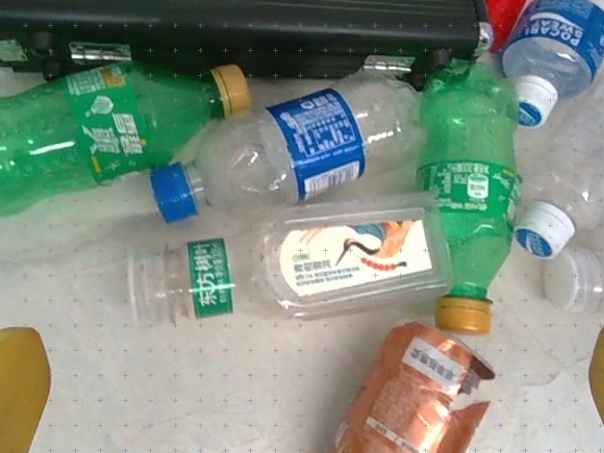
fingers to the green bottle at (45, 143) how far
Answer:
21.4cm.
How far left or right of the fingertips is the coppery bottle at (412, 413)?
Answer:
Right by 4.6cm.
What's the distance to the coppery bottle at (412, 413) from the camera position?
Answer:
25.3cm.
